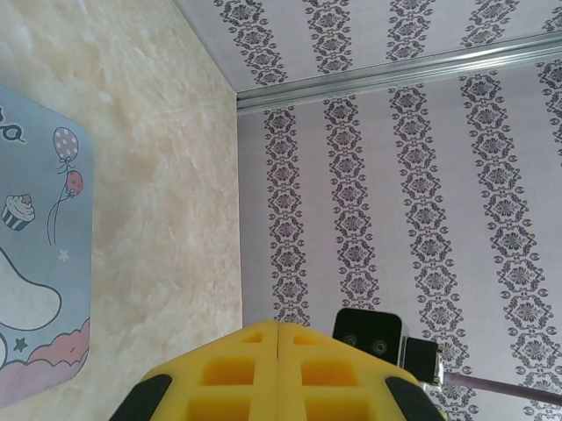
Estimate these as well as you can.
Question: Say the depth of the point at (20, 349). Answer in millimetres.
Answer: 139 millimetres

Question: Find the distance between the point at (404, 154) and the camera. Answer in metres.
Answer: 0.674 metres

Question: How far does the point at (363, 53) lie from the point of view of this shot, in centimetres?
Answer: 66.1 centimetres

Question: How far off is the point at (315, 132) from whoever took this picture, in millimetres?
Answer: 733 millimetres

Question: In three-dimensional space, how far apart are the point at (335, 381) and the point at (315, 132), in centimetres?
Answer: 69.6 centimetres

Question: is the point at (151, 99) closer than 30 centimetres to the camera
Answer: no

